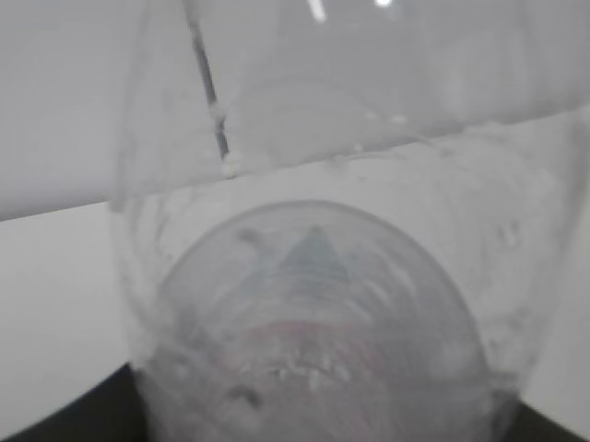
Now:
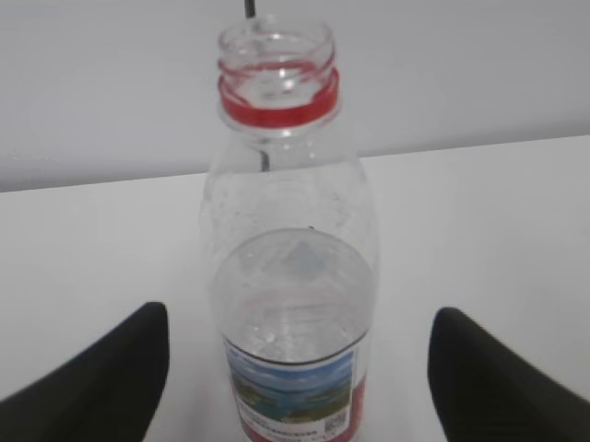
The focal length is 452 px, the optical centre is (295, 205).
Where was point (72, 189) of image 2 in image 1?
[18, 222]
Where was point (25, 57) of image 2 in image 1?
out of view
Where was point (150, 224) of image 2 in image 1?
[100, 248]
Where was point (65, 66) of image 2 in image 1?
out of view
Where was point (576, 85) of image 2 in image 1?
[553, 60]
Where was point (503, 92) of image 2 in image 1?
[477, 75]
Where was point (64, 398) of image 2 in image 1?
on the gripper
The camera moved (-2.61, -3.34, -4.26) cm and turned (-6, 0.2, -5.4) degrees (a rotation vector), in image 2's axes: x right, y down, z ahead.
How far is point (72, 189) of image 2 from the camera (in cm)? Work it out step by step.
Match in image 1: (18, 222)
Lens distortion: small
With the camera's turn undone = (18, 222) rotated by (6, -0.2, 5.4) degrees = (16, 148)
Parallax in x = 16 - 72 = -56 px
Pixels from centre = 16 - 295 = -279 px
Depth = (focal length · move right - pixels from centre · move ahead) / parallax = (452 · (-2.61) - (-279) · (-4.26)) / (-56) = (-1179.72 - 1188.54) / (-56) = -2368.26 / (-56) = 42.3 cm
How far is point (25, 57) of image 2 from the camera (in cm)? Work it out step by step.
Match in image 1: out of view, so can't triangulate
Depth ≈ 37.1 cm
